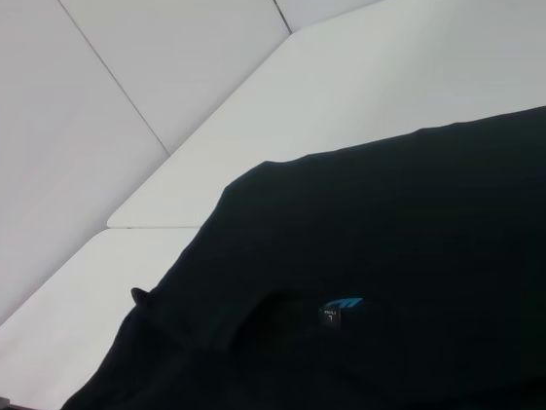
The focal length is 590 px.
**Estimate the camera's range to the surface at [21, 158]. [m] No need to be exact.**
Depth: 0.87 m.

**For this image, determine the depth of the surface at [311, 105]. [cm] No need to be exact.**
87 cm, roughly.

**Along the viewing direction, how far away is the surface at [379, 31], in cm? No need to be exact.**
Around 98 cm.

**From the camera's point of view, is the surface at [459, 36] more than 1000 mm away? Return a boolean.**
False

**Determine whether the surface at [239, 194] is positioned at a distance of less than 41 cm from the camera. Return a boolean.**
False

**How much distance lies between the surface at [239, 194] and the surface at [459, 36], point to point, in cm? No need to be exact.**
roughly 36 cm

